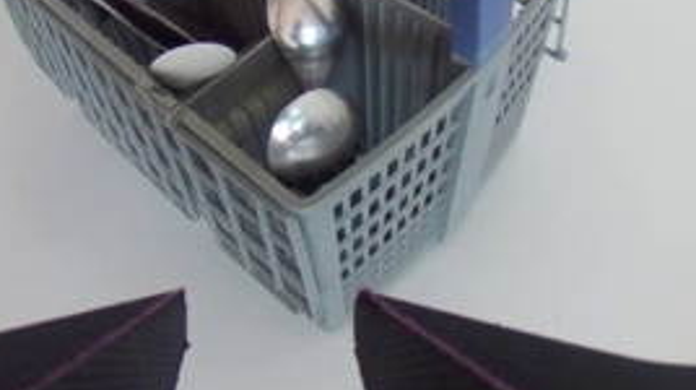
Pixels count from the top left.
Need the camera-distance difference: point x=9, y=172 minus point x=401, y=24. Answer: by 0.118 m
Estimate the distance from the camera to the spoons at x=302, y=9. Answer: Roughly 0.182 m.
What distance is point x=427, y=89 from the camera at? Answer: The camera is 0.187 m from point x=427, y=89.
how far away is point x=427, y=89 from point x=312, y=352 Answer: About 0.121 m, straight-line.
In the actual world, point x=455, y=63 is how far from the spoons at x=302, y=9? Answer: Best guess: 0.052 m.
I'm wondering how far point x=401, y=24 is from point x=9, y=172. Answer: That's roughly 0.245 m.
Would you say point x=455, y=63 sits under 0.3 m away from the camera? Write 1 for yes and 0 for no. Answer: 1
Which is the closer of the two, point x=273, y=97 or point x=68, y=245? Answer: Point x=273, y=97 is closest.
